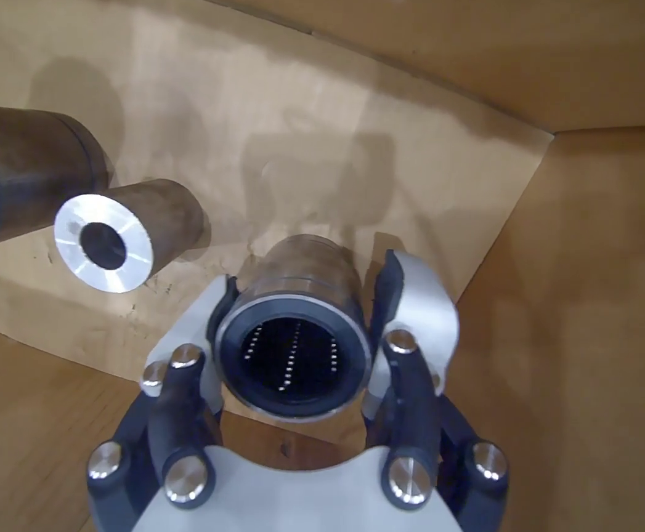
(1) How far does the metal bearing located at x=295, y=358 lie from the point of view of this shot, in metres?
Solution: Estimated at 0.099 m.
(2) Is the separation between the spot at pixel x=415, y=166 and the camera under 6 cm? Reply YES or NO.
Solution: NO
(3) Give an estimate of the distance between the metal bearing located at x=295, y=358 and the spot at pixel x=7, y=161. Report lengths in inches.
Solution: I'd say 4.7 in.
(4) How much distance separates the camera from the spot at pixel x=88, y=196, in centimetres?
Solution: The depth is 9.6 cm.
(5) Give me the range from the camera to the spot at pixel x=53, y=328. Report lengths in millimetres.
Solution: Roughly 174 mm.
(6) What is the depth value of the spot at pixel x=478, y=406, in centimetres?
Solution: It's about 11.9 cm away.
